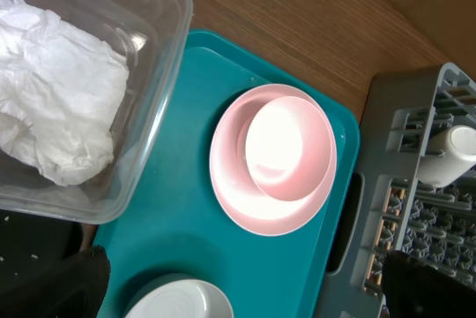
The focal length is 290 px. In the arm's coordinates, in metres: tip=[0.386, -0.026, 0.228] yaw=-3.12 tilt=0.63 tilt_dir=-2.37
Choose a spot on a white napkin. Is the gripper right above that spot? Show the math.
White napkin: pixel (47, 74)
Spot straight below the gripper: (140, 182)
Gap right in the image ≈ -0.077 m
Gap up in the image ≈ 0.096 m
Image right, in the arm's axes = (cos(yaw), sin(yaw)) = (cos(-3.12), sin(-3.12)) = (-1.000, -0.022)
Image up, in the arm's axes = (-sin(yaw), cos(yaw)) = (0.022, -1.000)
Move = gap right * image right + gap up * image up = -0.077 * (-1.000, -0.022) + 0.096 * (0.022, -1.000) = (0.079, -0.094) m
New position = tip + move = (0.386, -0.026) + (0.079, -0.094) = (0.465, -0.120) m
Length of the move = sqrt(0.079^2 + (-0.094)^2) = 0.123 m
Lined up (within 0.02 m)? 0.123 >= 0.02, so no
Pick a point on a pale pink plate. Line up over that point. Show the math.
Pale pink plate: pixel (270, 216)
Spot straight below the gripper: (140, 182)
Gap right in the image ≈ 0.159 m
Gap up in the image ≈ -0.051 m
Image right, in the arm's axes = (cos(yaw), sin(yaw)) = (cos(-3.12), sin(-3.12)) = (-1.000, -0.022)
Image up, in the arm's axes = (-sin(yaw), cos(yaw)) = (0.022, -1.000)
Move = gap right * image right + gap up * image up = 0.159 * (-1.000, -0.022) + (-0.051) * (0.022, -1.000) = (-0.160, 0.048) m
New position = tip + move = (0.386, -0.026) + (-0.160, 0.048) = (0.226, 0.022) m
Length of the move = sqrt((-0.160)^2 + 0.048^2) = 0.167 m
Lined up already (within 0.02 m)? 0.167 >= 0.02, so no
